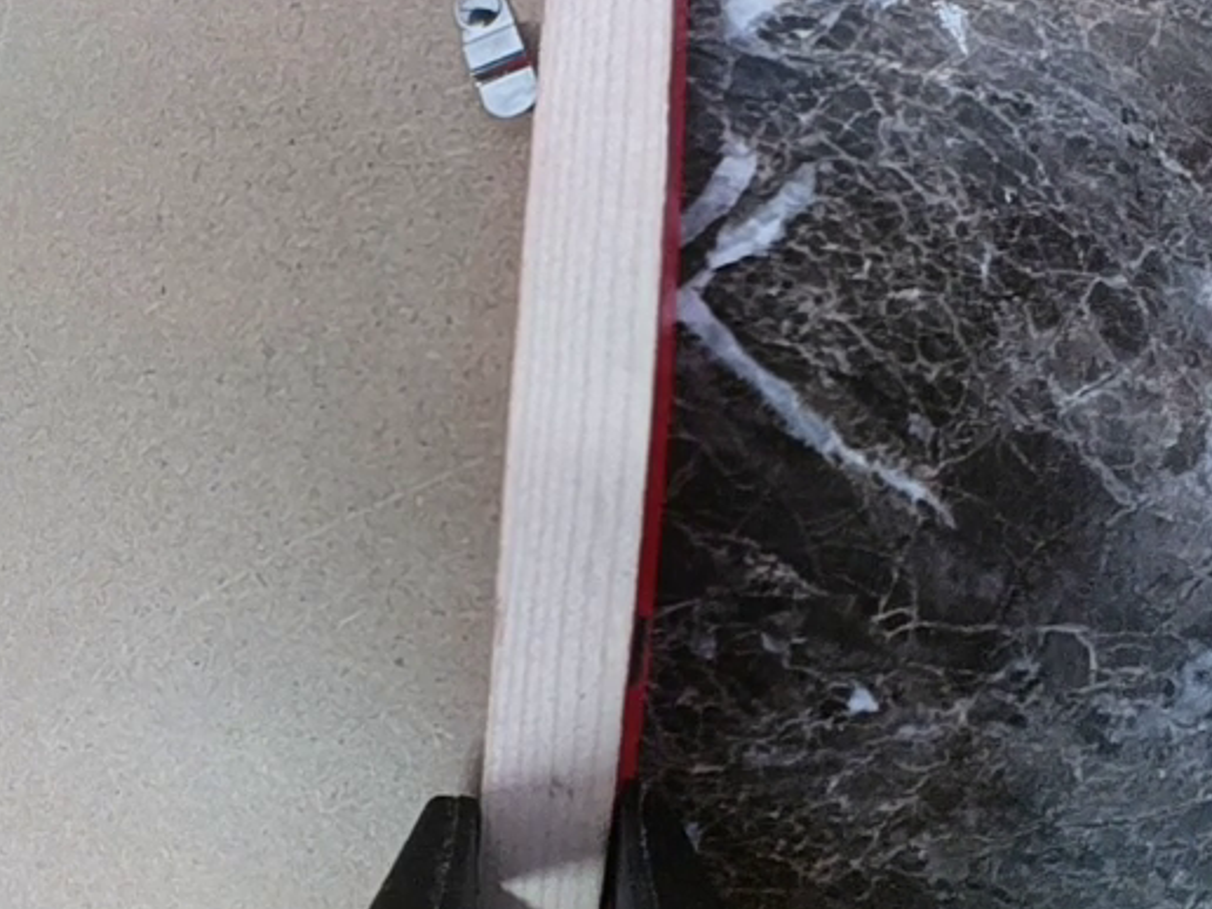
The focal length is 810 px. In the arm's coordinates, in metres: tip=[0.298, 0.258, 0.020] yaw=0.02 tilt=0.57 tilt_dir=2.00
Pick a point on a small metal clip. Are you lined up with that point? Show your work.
Small metal clip: pixel (499, 59)
Going straight down, the gripper lands at: (551, 818)
Offset right in the image ≈ -0.006 m
Offset up in the image ≈ 0.100 m
Image right, in the arm's axes = (cos(yaw), sin(yaw)) = (cos(0.02), sin(0.02)) = (1.000, 0.020)
Image up, in the arm's axes = (-sin(yaw), cos(yaw)) = (-0.020, 1.000)
Move = offset right × image right + offset up × image up = -0.006 × (1.000, 0.020) + 0.100 × (-0.020, 1.000) = (-0.008, 0.100) m
New position = tip + move = (0.298, 0.258) + (-0.008, 0.100) = (0.290, 0.358) m
Distance to move = √((-0.008)² + 0.100²) = 0.100 m
Lined up (within 0.02 m)? 0.100 ≥ 0.02, so no
